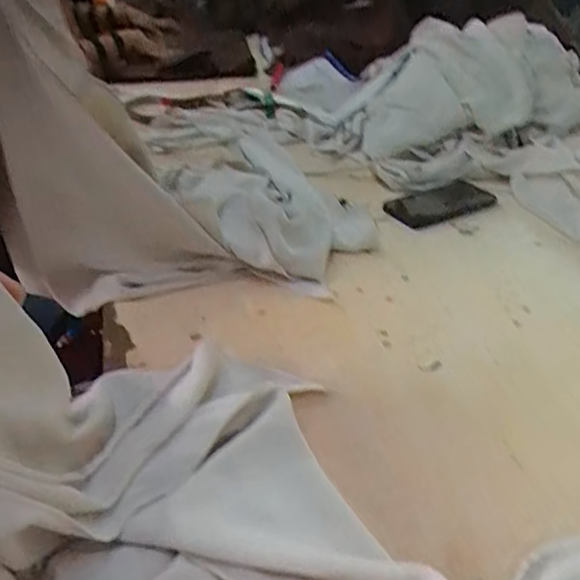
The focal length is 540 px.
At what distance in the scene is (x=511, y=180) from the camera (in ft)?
2.59

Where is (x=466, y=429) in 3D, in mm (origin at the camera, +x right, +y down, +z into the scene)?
(144, 114, 442)

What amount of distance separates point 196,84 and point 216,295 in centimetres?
66.5

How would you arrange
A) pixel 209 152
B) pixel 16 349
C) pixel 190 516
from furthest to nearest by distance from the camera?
pixel 209 152, pixel 190 516, pixel 16 349

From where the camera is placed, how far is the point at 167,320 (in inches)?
22.34

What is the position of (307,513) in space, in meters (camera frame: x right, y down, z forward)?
(0.012, 0.151, 0.366)

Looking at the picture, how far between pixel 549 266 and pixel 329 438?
0.37 meters

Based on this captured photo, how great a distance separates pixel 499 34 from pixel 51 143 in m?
0.74

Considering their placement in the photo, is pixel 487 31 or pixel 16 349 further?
pixel 487 31

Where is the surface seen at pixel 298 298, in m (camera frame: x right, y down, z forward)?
(0.009, 0.009, 0.575)

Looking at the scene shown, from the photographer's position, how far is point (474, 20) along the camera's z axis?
0.93 metres

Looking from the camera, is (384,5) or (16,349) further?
(384,5)

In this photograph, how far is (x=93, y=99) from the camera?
48.3 centimetres

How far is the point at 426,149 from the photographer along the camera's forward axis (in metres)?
0.81

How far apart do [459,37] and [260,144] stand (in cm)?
37.6

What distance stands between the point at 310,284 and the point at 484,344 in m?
0.19

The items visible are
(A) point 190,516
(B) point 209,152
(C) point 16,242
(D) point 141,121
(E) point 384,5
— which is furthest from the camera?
(E) point 384,5

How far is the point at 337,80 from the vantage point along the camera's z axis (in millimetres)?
1091

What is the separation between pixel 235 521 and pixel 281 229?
31.5 centimetres

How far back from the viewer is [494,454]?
424mm

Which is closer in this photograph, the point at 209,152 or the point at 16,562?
the point at 16,562

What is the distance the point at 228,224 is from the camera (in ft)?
2.13

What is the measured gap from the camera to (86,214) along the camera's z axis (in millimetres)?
747
